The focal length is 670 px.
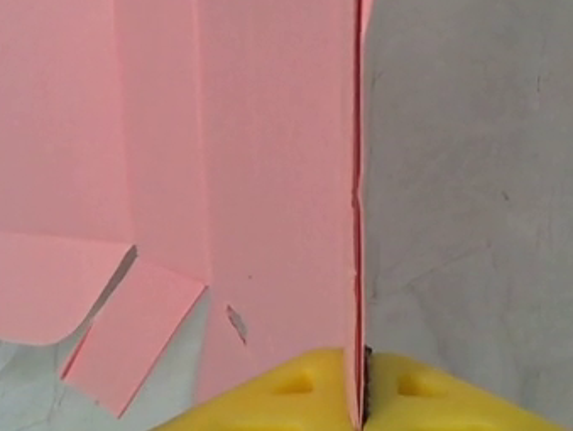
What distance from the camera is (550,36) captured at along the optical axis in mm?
302

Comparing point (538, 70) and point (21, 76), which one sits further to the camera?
point (538, 70)

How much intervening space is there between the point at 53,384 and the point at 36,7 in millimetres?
151

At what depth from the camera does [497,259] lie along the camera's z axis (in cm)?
30.2

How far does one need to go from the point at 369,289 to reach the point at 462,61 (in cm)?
11.3

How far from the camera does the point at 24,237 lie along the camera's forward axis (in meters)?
0.259

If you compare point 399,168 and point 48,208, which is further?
point 399,168

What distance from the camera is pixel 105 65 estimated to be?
0.240m

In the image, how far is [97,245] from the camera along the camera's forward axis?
0.257 meters

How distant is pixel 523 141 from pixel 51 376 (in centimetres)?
22.9

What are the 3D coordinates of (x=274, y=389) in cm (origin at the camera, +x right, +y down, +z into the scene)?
(-0.1, 2.0, 8.1)

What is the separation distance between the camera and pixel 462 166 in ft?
0.984

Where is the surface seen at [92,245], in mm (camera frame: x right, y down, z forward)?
(-72, 11, 257)

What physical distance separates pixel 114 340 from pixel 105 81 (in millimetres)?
90

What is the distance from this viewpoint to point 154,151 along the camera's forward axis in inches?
9.34

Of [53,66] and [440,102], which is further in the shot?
[440,102]

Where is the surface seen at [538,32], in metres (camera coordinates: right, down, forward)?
(0.120, -0.087, 0.301)

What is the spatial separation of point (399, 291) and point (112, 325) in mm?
129

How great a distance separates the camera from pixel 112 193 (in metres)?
0.252

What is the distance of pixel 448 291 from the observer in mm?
301

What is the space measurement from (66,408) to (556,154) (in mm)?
242
